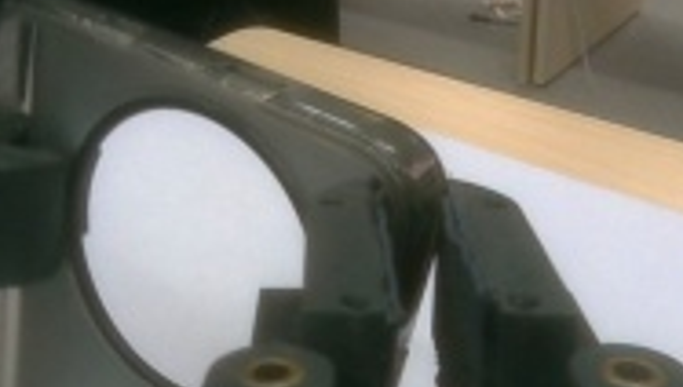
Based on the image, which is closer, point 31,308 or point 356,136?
point 356,136

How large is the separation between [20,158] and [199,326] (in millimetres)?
211

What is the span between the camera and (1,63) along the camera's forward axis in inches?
5.25

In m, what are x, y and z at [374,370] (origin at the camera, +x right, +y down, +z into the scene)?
(0.003, 0.017, 0.075)

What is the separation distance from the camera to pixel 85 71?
0.125m

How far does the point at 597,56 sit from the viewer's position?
201.7cm

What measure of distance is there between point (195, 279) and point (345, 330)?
11.42 inches

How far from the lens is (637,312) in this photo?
0.319 m

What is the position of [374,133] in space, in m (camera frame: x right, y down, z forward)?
(0.005, -0.009, 0.113)

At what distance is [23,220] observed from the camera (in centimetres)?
12.9

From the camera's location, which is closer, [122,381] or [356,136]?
[356,136]

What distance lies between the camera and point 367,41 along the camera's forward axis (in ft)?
7.084

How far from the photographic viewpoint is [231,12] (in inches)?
62.54

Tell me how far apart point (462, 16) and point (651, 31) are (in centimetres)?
50.6

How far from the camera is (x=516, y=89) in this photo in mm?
1866

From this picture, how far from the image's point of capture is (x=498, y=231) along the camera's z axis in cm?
9.3

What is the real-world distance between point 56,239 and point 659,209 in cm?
31.6

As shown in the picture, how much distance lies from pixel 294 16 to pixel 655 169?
118.9cm

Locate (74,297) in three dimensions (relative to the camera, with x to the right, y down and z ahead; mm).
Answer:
(-45, 18, 133)

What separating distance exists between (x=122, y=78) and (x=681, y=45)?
7.050ft
